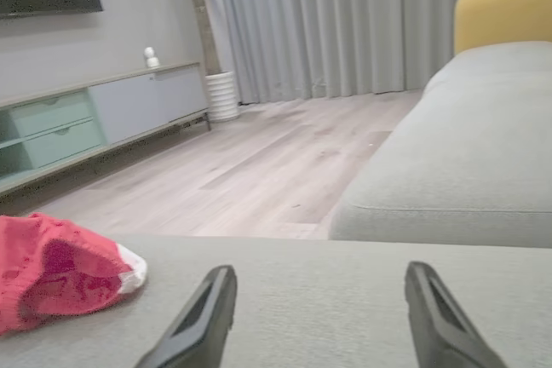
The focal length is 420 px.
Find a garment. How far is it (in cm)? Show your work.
Pixel: (43, 268)
Edges: (26, 218), (52, 315)
Apparent size = √((52 − 26)² + (315 − 218)²) = 100 px
Physical size ≈ 9.2 cm
Depth = focal length × physical size / apparent size = 420 × 9.2 / 100 = 38.6 cm
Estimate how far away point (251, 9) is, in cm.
368.2
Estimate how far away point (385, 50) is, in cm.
348.4
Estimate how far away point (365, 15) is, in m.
3.41
